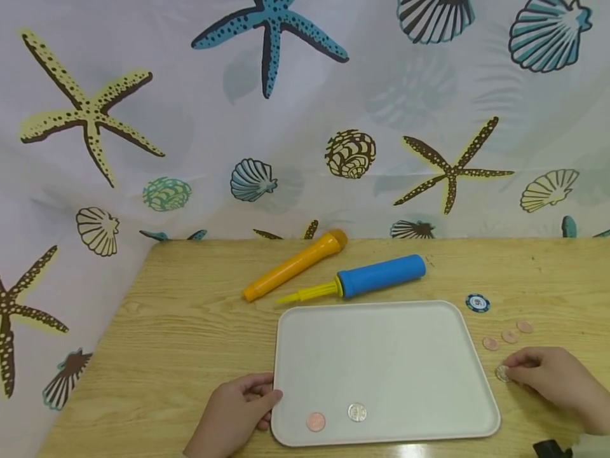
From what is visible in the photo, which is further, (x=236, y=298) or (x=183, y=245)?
(x=183, y=245)

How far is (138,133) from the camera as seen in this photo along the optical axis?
53.5 cm

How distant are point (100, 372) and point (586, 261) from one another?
2.907 feet

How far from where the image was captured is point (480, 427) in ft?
1.406

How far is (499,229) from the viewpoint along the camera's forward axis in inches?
26.28

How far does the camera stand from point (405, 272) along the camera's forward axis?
1.940 ft

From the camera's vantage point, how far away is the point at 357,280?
0.578m

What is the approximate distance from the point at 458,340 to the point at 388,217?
0.271 m

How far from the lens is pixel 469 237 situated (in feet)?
2.252

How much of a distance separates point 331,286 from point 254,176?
0.807 feet

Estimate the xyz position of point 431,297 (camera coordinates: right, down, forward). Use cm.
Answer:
(22.7, 13.5, 59.2)

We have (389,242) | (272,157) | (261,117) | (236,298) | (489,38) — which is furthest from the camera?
(389,242)

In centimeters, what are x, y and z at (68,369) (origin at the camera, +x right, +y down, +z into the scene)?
(-34.9, 22.9, 52.7)

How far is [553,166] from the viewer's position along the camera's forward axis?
545 millimetres

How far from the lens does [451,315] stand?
541mm

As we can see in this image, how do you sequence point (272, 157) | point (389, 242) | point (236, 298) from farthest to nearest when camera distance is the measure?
1. point (389, 242)
2. point (236, 298)
3. point (272, 157)

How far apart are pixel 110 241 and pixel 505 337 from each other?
696 millimetres

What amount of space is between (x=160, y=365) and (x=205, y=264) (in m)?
0.228

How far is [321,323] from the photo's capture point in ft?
1.831

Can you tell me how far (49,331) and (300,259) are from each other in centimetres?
38.8

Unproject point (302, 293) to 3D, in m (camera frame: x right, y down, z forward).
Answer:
(-0.003, 0.123, 0.582)

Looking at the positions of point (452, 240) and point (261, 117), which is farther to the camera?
point (452, 240)
